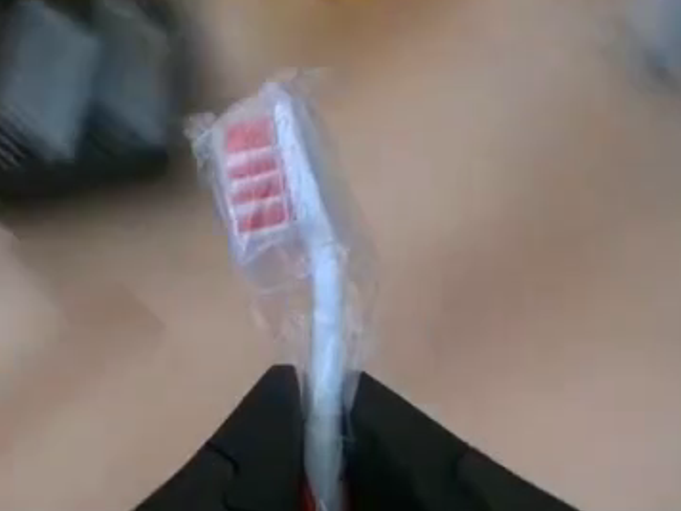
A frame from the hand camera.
<question>the depth at the red-and-white toothbrush @ column 287, row 232?
[A] 0.125 m
[B] 0.262 m</question>
<answer>[A] 0.125 m</answer>
<question>What's farther from the viewpoint: the point at column 408, row 475 or the point at column 299, row 52?
[A] the point at column 299, row 52
[B] the point at column 408, row 475</question>
<answer>[A] the point at column 299, row 52</answer>
<question>Between the point at column 123, row 343 and the point at column 412, row 121, what's closest to the camera?
[A] the point at column 412, row 121
[B] the point at column 123, row 343</question>
<answer>[B] the point at column 123, row 343</answer>
<question>Which has more distance from the camera: the point at column 670, row 37 or the point at column 412, row 268?
[A] the point at column 412, row 268
[B] the point at column 670, row 37</question>
<answer>[B] the point at column 670, row 37</answer>
<question>What is the distance between the point at column 408, row 475 and the red-and-white toothbrush @ column 287, row 232, measured point to point?
[A] 0.067 m
[B] 0.037 m</question>
<answer>[A] 0.067 m</answer>
<question>What is the distance between the point at column 433, row 377 and the point at column 670, row 37, measured point to point?
[A] 0.192 m
[B] 0.286 m</question>
<answer>[A] 0.192 m</answer>
